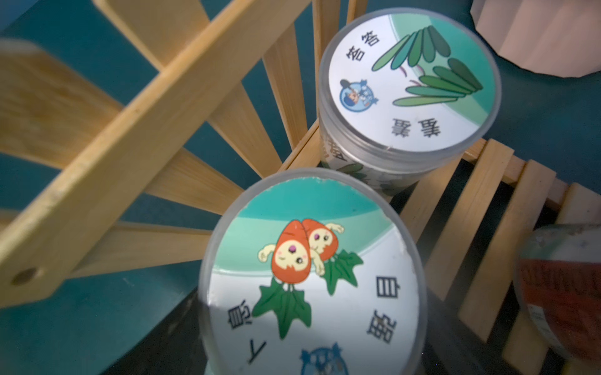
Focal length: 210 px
1. In your own frame, how far and which ways do you need to move to touch the fern-lid jar at (409, 81)? No need to be exact.
Right by 5 centimeters, then up by 8 centimeters, then forward by 4 centimeters
2. What's the fingertip-to-target distance if the target is the seed container at (312, 276)? No need to be exact.
3 centimeters
